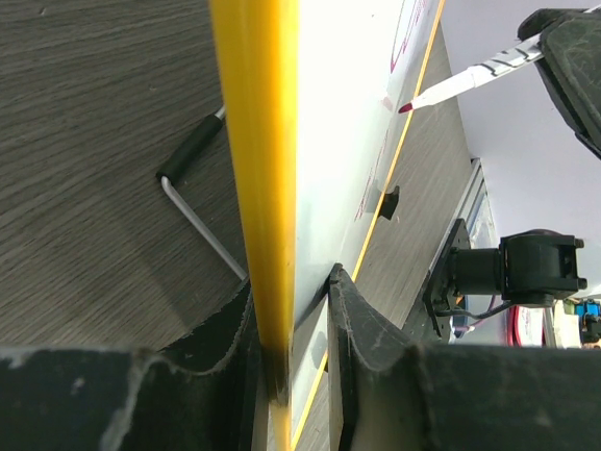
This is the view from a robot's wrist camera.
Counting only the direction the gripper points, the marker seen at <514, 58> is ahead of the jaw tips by 9 centimetres.
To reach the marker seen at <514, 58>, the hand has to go right.
